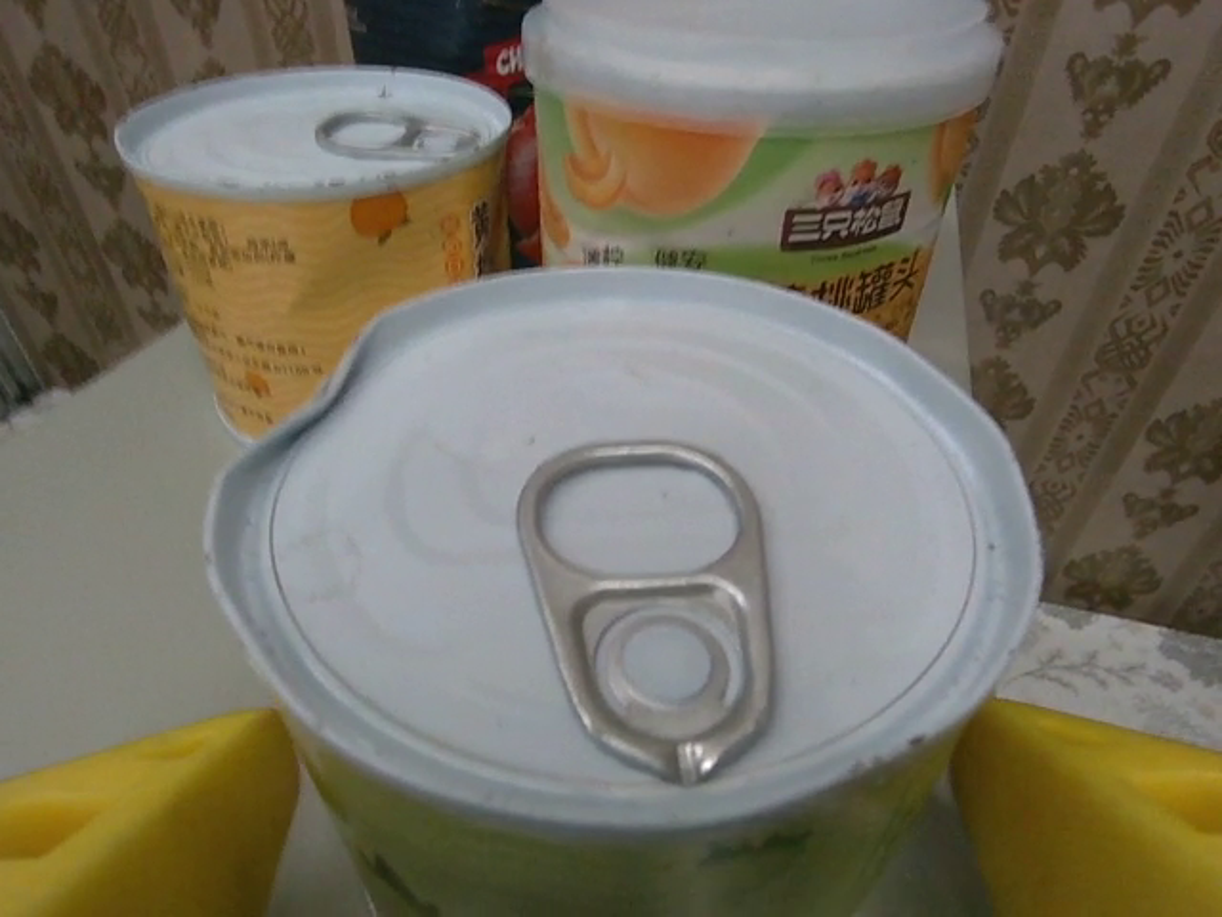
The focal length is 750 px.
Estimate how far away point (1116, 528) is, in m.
0.548
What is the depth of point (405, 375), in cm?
8.2
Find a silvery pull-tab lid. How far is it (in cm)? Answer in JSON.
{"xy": [631, 572], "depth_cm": 6.0}
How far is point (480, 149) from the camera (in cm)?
13.8
